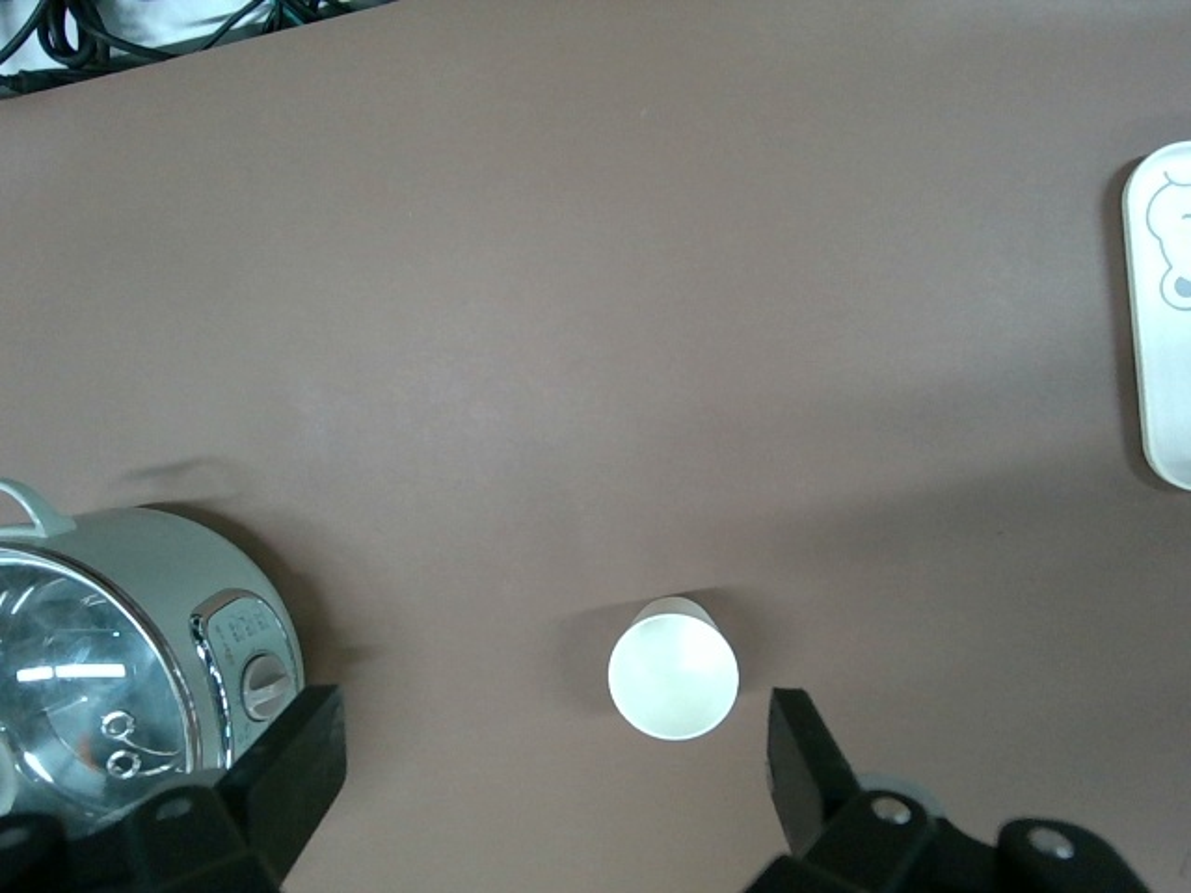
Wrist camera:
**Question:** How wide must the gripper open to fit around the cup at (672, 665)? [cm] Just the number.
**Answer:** 7.6

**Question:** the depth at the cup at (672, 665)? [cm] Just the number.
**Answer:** 42.7

